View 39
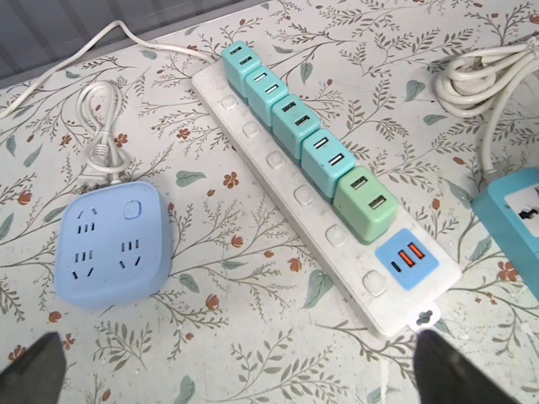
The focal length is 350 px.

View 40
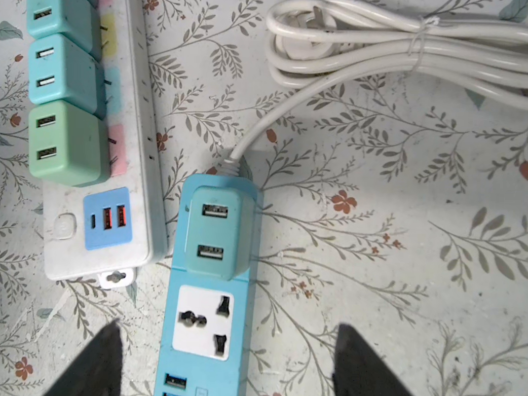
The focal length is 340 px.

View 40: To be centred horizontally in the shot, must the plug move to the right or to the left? Right
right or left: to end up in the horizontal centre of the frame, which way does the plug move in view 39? Left
